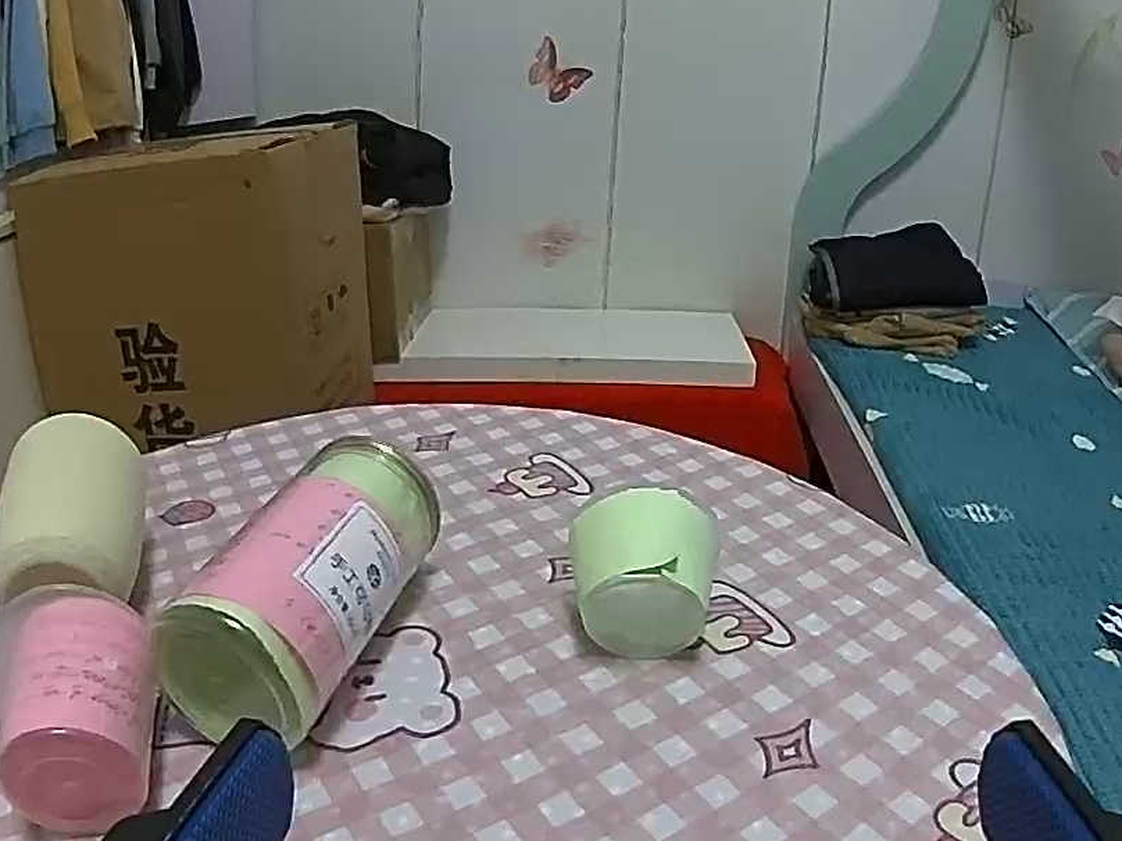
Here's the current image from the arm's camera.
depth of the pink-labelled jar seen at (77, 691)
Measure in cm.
Roughly 23.2 cm
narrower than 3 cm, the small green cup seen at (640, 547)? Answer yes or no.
No
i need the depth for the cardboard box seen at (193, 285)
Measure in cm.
Roughly 97.9 cm
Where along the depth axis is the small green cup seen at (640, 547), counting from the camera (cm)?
Roughly 32.3 cm
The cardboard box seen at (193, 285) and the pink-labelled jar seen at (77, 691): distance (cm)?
Roughly 89.9 cm
